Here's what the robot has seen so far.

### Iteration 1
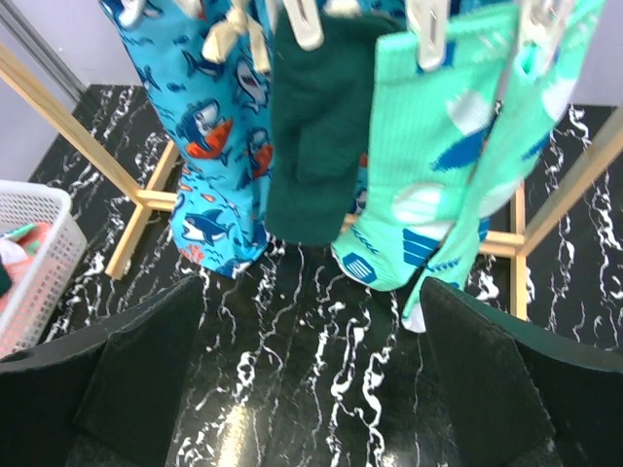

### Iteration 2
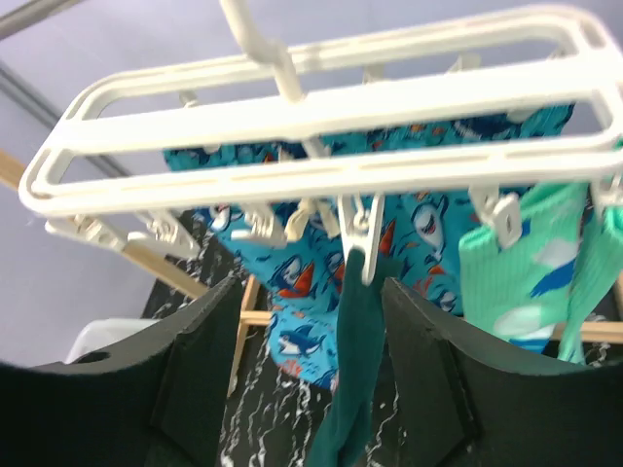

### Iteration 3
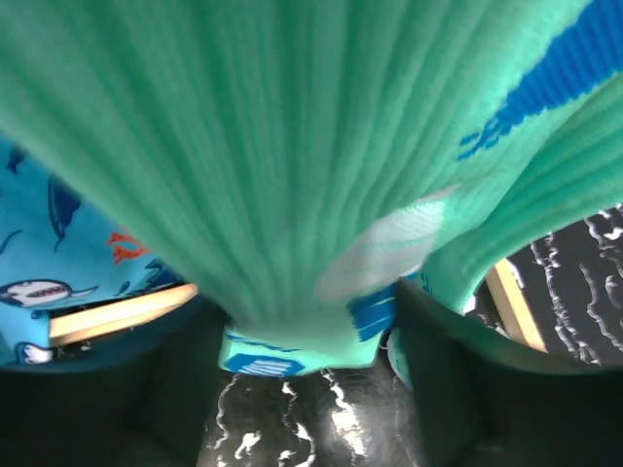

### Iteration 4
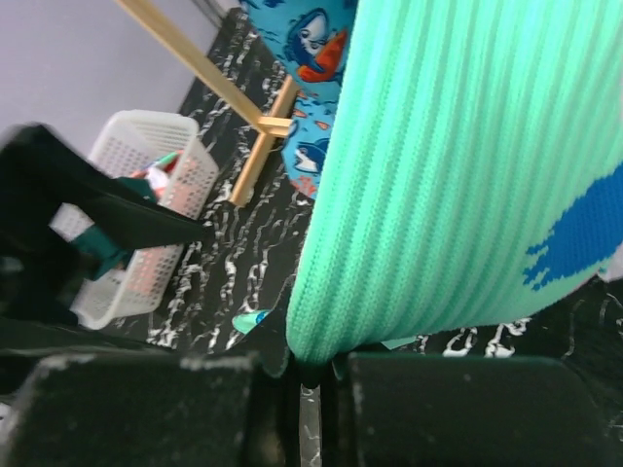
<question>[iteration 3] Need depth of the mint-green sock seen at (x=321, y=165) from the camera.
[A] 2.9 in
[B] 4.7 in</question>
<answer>A</answer>
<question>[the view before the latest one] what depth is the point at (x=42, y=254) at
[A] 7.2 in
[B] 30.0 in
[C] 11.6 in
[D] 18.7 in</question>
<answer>A</answer>
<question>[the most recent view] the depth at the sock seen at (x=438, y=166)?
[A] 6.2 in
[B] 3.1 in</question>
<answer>B</answer>
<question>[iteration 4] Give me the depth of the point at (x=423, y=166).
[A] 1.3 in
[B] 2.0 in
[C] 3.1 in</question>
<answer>C</answer>
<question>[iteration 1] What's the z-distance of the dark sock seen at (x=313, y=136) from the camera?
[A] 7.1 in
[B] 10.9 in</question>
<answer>B</answer>
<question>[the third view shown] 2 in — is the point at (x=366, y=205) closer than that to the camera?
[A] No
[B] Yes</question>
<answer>A</answer>
